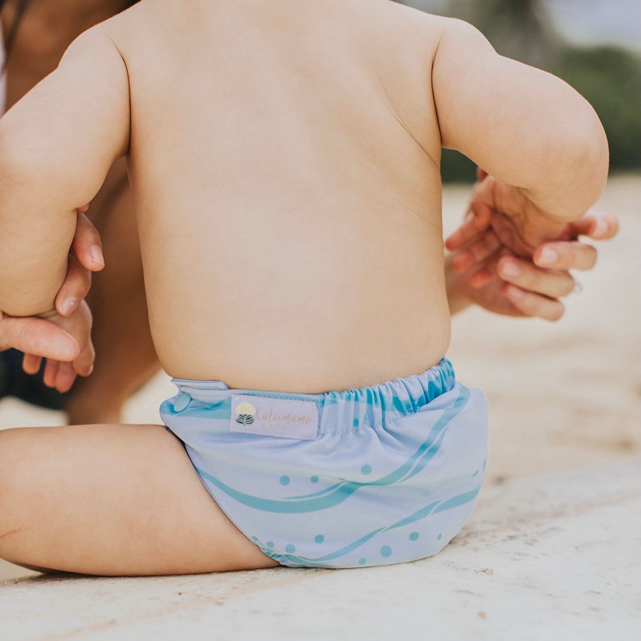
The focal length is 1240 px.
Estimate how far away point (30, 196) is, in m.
0.73
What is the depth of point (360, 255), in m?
0.76
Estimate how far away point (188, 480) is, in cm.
76.1
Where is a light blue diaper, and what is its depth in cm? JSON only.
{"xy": [340, 466], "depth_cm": 74.1}
